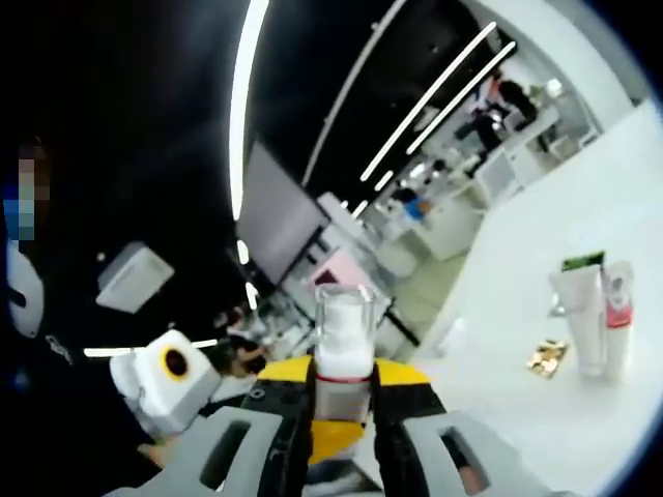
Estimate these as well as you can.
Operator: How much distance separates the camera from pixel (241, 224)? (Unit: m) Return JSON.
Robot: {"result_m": 0.934}
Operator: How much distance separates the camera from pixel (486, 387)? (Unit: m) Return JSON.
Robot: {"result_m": 0.275}
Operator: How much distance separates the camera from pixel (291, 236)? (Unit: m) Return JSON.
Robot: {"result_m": 0.691}
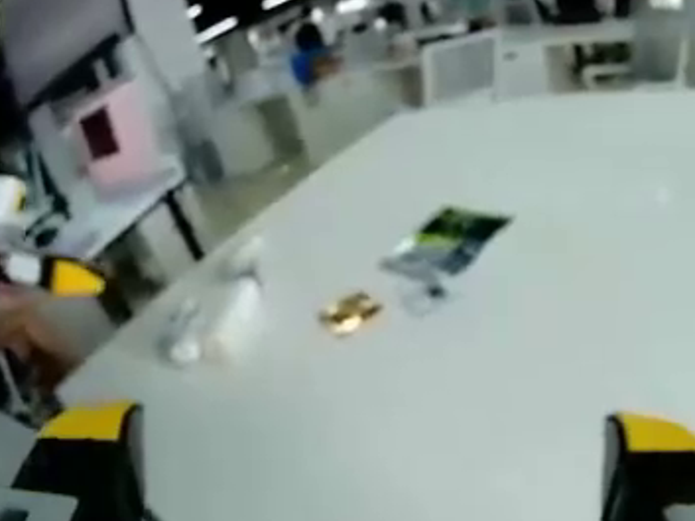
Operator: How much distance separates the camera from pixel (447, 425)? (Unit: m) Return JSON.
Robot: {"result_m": 0.309}
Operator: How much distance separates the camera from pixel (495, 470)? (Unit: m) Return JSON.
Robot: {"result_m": 0.260}
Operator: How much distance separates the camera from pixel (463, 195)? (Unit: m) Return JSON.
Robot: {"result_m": 0.636}
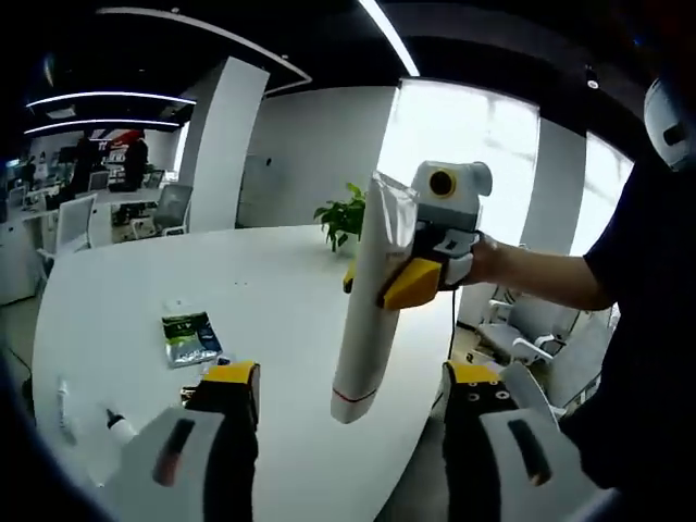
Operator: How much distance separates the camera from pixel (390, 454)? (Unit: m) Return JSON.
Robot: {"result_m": 0.250}
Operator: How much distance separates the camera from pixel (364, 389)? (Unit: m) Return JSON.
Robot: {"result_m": 0.148}
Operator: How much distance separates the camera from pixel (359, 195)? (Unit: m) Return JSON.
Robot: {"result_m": 1.143}
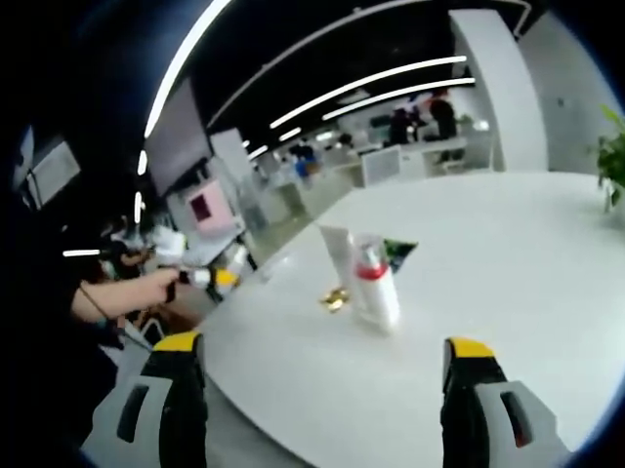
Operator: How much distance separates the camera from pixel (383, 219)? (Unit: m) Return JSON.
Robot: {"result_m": 0.703}
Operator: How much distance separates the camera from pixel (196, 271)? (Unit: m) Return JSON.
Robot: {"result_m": 0.349}
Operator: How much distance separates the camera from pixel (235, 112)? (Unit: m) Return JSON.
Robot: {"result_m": 3.542}
